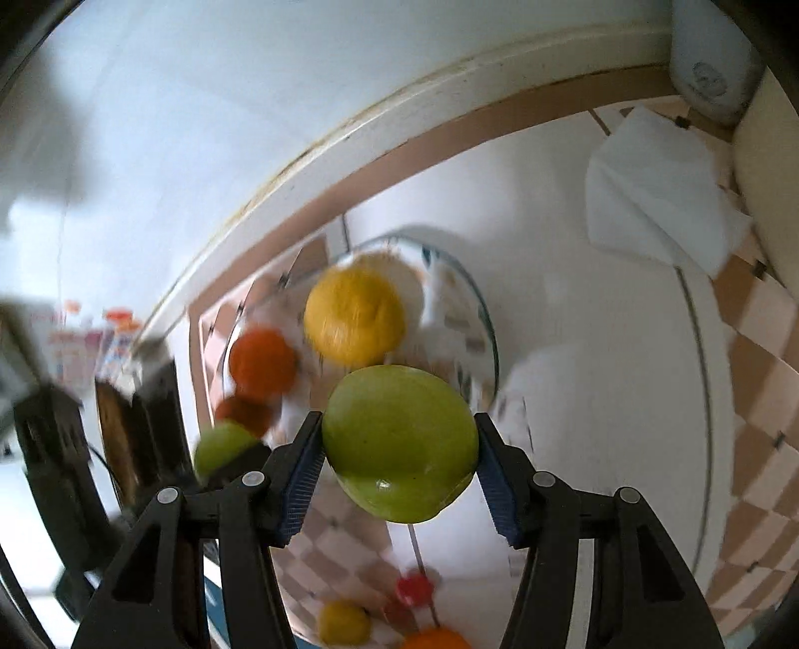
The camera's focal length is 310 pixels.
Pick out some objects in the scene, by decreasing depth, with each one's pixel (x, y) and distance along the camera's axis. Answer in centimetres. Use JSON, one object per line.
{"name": "orange fruit", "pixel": [256, 419], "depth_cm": 24.9}
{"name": "orange fruit", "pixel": [262, 366], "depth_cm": 22.6}
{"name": "white plate", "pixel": [450, 335], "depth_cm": 19.3}
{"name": "red fruit", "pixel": [414, 589], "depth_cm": 18.5}
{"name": "yellow fruit", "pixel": [353, 316], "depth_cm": 16.7}

